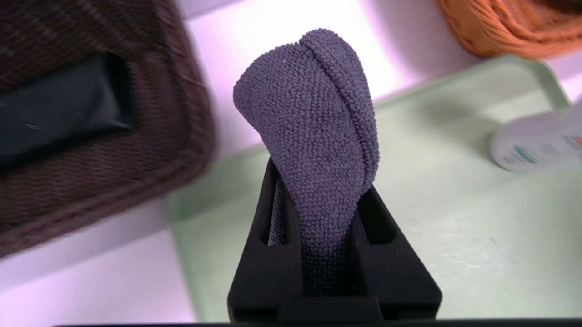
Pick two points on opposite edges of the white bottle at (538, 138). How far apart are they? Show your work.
Physical size ≈ 4.2 cm
Edges: (532, 115), (547, 167)
Size in the image = √((547 − 532)² + (167 − 115)²) = 54 px
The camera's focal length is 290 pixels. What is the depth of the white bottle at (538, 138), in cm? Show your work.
Depth = focal length × physical size / size in the image = 290 × 4.2 / 54 = 22.6 cm
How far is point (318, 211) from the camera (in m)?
0.087
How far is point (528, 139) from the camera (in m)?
0.216
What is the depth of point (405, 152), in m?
0.275
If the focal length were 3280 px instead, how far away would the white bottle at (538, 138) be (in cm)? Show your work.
Depth = focal length × physical size / size in the image = 3280 × 4.2 / 54 = 255.1 cm
